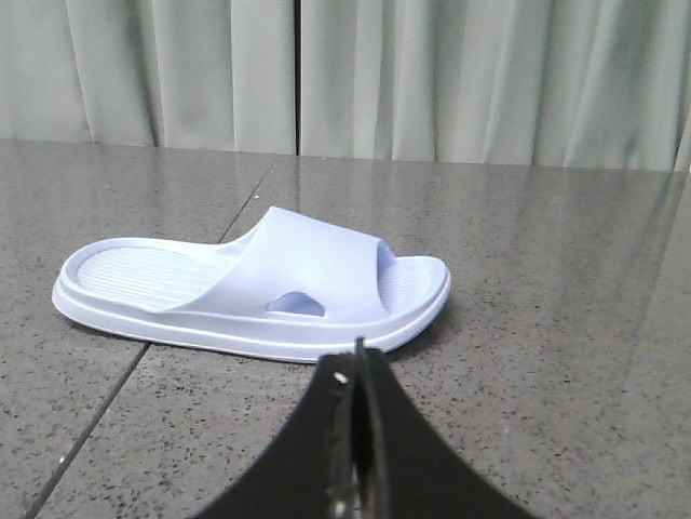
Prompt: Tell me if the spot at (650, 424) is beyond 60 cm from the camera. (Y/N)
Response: N

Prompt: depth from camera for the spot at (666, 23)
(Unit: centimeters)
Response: approx. 65.7 cm

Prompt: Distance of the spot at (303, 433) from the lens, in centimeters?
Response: approx. 8.1 cm

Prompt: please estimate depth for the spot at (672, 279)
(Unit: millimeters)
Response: approx. 408 mm

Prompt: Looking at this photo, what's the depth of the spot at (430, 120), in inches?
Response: approx. 28.1 in

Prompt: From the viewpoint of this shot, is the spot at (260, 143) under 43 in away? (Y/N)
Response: Y

